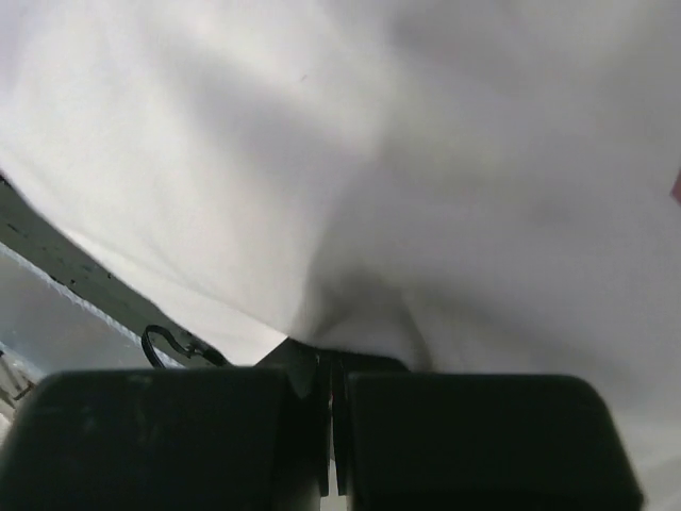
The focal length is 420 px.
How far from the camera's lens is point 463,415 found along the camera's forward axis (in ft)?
0.106

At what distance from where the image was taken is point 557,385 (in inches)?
1.34

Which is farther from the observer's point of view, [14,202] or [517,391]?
[14,202]

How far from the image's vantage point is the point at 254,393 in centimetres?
3.4

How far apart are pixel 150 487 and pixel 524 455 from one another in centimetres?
2.7

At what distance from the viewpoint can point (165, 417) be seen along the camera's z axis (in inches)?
1.26

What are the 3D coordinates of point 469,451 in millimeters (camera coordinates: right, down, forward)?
(9, 15, 31)

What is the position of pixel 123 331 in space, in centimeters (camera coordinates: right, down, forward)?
(-23.7, 8.3, 44.9)

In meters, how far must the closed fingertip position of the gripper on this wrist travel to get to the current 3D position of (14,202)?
0.399

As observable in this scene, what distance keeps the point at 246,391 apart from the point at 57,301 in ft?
1.836

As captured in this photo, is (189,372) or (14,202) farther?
(14,202)

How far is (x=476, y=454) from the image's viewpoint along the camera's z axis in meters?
0.030

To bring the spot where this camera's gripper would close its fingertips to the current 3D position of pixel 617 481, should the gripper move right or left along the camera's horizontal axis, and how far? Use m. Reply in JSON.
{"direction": "right", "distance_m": 0.022}

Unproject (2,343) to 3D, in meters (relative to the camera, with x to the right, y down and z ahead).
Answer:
(-0.597, 0.155, 0.725)

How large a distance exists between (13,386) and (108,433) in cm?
105.1

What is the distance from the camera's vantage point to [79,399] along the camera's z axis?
0.033m

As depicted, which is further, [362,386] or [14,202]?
[14,202]

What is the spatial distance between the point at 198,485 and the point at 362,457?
0.012 m

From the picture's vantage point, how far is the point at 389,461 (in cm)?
3.0

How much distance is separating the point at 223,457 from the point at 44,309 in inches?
24.38

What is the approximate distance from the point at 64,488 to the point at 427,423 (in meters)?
0.026

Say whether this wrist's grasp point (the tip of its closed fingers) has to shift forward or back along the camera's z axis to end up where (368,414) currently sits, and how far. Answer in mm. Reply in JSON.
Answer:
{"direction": "back", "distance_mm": 117}

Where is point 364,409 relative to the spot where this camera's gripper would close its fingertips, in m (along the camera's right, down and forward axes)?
(0.005, -0.006, -0.116)

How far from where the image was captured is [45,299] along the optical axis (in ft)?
1.645

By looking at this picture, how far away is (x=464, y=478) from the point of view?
0.029 m
